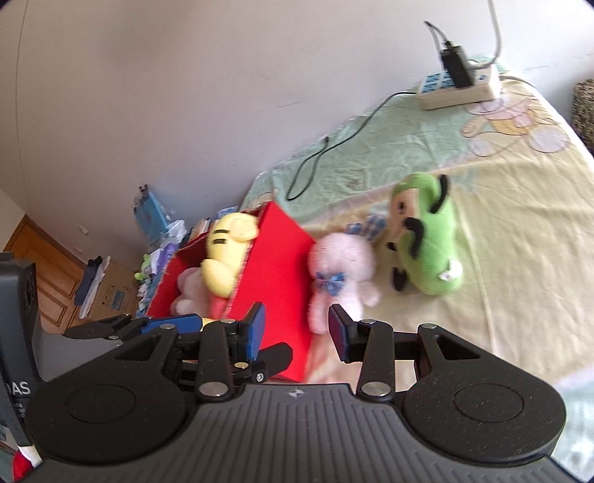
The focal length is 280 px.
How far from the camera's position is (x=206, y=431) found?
0.142 ft

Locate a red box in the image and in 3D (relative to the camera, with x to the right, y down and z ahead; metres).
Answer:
[282,260], at (-0.020, 0.021, 0.347)

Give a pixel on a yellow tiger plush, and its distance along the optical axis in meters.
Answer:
(227,256), 0.297 meters

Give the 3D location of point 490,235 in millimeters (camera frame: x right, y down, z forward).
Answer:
(214, -9, 256)

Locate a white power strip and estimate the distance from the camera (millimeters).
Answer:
(460, 96), 384 millimeters

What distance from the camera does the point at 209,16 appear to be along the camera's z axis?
1.582ft

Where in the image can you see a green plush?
[427, 238]

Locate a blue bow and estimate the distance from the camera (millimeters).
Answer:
(332,285), 319 millimeters

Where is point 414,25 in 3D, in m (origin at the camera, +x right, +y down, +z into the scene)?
(0.253, -0.477, 0.426)

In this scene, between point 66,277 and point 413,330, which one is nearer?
point 413,330

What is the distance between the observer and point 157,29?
0.51m

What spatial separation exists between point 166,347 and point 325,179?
0.54 meters

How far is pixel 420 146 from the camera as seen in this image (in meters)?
0.42

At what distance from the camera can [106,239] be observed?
1560 mm

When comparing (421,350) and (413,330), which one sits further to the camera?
(413,330)

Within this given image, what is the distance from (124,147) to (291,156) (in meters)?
0.68

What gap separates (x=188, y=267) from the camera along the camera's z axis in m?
0.55

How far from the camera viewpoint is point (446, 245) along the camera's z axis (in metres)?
0.24

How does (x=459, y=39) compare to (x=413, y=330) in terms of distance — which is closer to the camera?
(x=413, y=330)

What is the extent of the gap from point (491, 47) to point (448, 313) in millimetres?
615

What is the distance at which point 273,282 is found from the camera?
1.071 ft

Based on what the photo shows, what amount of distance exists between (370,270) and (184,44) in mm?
719
